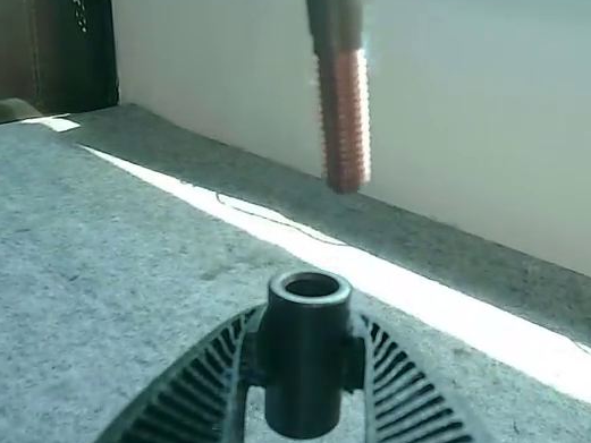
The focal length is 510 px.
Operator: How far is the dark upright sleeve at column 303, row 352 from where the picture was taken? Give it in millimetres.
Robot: It's roughly 113 mm from the lens.
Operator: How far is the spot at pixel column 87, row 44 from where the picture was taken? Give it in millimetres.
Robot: It's roughly 737 mm from the lens.
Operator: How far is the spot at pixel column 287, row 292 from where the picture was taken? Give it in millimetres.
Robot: It's roughly 118 mm from the lens.
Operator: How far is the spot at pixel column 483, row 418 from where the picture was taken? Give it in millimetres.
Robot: It's roughly 289 mm from the lens.
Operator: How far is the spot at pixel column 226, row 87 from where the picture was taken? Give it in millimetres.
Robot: It's roughly 650 mm from the lens.
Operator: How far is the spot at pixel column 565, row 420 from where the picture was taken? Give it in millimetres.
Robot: It's roughly 291 mm from the lens.
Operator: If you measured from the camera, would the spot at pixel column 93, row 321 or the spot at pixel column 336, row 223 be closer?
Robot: the spot at pixel column 93, row 321
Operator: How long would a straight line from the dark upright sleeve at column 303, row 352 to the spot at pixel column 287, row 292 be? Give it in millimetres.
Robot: About 14 mm, straight-line.
